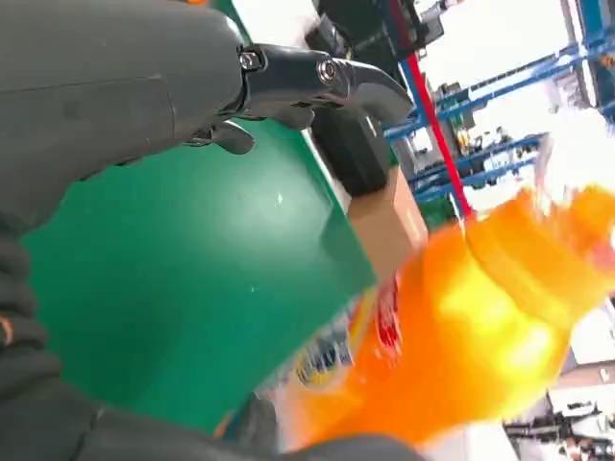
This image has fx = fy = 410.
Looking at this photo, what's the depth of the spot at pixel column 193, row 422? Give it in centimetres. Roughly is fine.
40 centimetres
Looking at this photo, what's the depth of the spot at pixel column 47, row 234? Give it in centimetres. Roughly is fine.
34 centimetres
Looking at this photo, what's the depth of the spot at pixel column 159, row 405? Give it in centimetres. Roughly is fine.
37 centimetres
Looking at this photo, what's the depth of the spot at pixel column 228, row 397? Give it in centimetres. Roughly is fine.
44 centimetres
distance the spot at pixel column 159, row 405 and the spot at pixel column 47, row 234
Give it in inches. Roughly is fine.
7 inches
